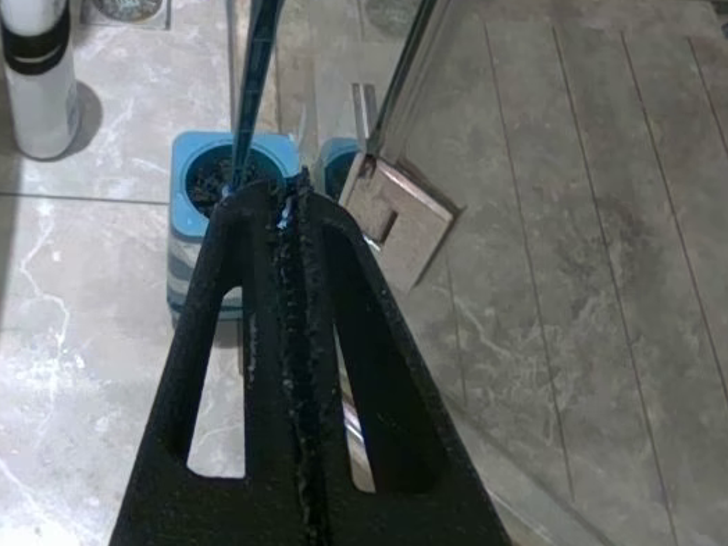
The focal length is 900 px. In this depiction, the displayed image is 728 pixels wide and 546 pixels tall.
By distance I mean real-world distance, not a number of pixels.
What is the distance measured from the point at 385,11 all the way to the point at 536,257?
0.155 metres

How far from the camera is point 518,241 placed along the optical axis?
1.668ft

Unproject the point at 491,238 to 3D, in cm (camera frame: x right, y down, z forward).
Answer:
(6.7, -1.9, 51.9)

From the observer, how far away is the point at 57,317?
0.781 metres

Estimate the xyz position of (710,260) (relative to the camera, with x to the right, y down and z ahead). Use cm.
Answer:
(16.0, -0.6, 46.0)

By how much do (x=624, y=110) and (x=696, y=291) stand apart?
0.357ft

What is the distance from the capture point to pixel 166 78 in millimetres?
952

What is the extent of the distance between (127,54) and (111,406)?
1.346 feet

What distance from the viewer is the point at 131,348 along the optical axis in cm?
78.7

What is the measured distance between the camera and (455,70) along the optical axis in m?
0.451

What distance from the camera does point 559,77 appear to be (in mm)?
424

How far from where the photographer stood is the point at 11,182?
83.5cm

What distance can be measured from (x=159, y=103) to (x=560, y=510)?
0.562 metres

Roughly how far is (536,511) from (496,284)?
229mm

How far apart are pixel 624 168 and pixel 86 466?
49.6cm

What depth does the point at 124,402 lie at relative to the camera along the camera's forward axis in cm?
76.1

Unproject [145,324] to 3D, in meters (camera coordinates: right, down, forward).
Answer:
(-0.201, 0.047, 0.801)

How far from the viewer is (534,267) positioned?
51.5 cm
